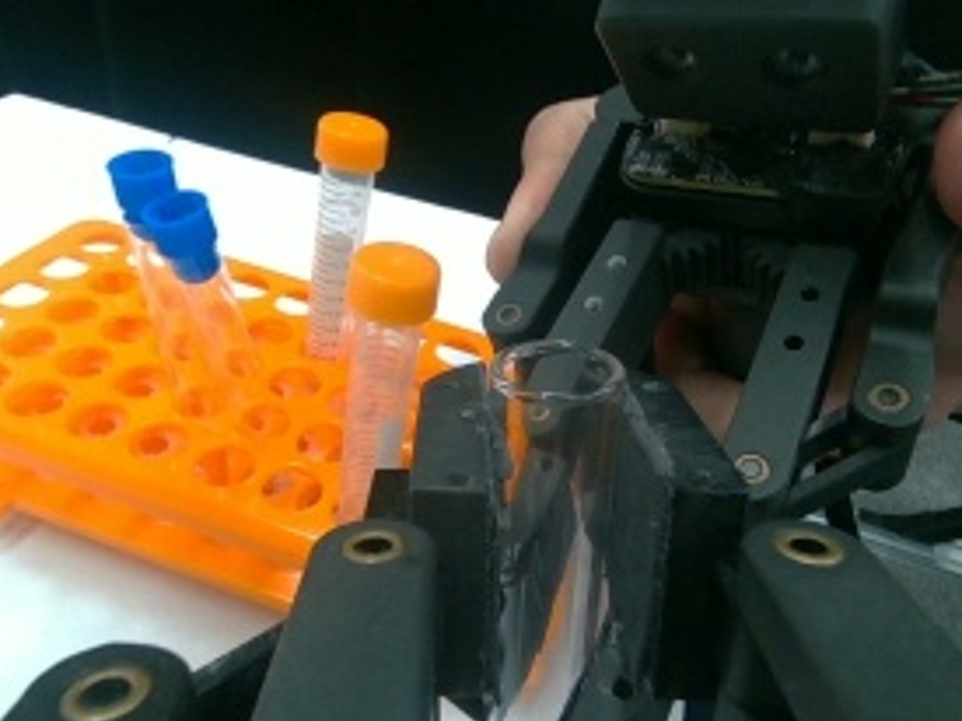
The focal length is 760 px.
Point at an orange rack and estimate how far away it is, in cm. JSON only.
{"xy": [15, 386], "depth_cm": 23.9}
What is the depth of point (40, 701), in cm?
5.8
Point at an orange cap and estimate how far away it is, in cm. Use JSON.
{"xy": [397, 271], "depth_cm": 16.8}
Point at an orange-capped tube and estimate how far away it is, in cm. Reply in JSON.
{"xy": [348, 131], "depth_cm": 22.3}
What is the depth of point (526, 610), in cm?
8.8
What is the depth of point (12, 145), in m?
0.462
